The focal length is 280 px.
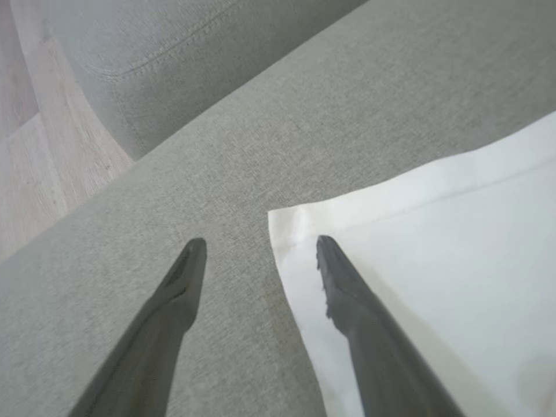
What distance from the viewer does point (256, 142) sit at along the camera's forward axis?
16.2cm

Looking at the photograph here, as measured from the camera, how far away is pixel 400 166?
0.133 metres

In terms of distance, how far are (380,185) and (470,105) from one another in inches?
2.28

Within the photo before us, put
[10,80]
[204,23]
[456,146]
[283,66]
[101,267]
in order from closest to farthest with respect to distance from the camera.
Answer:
[456,146]
[101,267]
[283,66]
[204,23]
[10,80]

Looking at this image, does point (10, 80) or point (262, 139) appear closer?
point (262, 139)

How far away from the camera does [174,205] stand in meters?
0.158

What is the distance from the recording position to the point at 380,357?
64 millimetres

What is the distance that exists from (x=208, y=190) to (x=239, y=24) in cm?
20.1

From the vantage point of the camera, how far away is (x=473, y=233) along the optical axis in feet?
0.375

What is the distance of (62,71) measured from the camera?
2.677 ft

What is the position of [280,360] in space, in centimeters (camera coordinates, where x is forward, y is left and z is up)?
(11.3, -0.1, -6.2)

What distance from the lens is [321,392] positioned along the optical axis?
0.106 metres

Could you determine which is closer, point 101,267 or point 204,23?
point 101,267

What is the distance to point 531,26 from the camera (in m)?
0.147

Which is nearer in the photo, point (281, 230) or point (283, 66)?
point (281, 230)

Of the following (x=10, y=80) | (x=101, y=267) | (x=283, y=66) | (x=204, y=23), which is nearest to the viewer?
(x=101, y=267)

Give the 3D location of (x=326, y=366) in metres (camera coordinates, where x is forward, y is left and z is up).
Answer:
(0.108, -0.019, -0.062)

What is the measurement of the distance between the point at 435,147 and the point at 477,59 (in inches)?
2.24

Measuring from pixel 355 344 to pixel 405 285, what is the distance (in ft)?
0.161

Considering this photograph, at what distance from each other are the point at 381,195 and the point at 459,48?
0.094 metres

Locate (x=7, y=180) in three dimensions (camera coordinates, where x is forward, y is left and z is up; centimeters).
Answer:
(70.9, 73.4, 7.7)

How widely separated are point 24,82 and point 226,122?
1078 mm

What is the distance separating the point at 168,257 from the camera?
14.5 centimetres
